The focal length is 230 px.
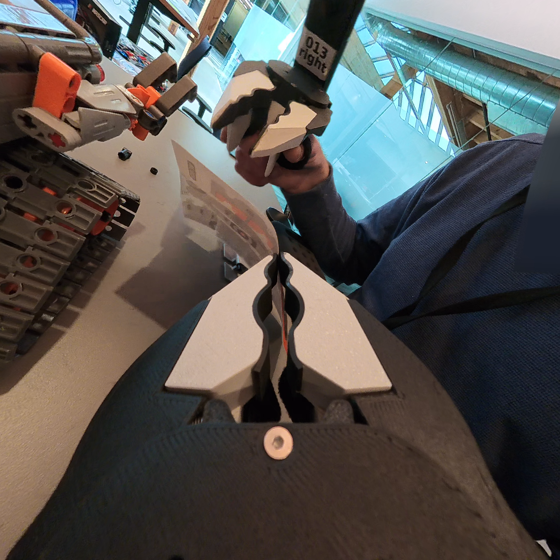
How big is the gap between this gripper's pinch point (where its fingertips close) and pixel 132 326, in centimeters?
11.1

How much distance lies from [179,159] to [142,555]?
178 mm

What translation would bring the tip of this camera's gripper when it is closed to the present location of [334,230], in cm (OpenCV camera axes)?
(9.3, -6.9, 24.8)

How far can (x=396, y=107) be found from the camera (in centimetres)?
265.4

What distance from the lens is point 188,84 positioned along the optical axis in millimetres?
155

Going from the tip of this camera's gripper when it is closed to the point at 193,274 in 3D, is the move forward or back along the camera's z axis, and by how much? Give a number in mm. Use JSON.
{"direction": "forward", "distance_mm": 73}

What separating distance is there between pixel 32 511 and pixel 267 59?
5.729 meters

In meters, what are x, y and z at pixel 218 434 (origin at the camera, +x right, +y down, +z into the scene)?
(-0.013, 0.033, 0.050)

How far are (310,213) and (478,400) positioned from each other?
301mm

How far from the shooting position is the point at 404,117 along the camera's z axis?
2.813 metres

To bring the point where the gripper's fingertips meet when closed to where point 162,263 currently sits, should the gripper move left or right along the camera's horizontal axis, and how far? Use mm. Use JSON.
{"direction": "left", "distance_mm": 104}

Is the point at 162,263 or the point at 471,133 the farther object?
the point at 471,133

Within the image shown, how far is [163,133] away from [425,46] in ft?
13.399

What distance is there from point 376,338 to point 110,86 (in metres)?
0.162

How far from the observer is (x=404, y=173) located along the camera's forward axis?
2.713m

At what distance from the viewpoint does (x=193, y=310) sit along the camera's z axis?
9.0 centimetres

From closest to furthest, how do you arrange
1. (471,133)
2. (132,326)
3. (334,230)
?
(132,326), (334,230), (471,133)

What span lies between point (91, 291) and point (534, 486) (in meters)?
0.373

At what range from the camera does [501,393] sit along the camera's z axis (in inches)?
8.31

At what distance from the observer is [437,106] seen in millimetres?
3214

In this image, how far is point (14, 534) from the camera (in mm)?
87

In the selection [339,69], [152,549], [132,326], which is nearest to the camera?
[152,549]

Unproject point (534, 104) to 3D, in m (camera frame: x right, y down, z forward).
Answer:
(2.169, -1.497, 2.005)

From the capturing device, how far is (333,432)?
0.051m

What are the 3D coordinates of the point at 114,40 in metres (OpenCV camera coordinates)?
(-0.755, -1.089, 1.070)

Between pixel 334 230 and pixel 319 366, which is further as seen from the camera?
pixel 334 230

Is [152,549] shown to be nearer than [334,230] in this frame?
Yes
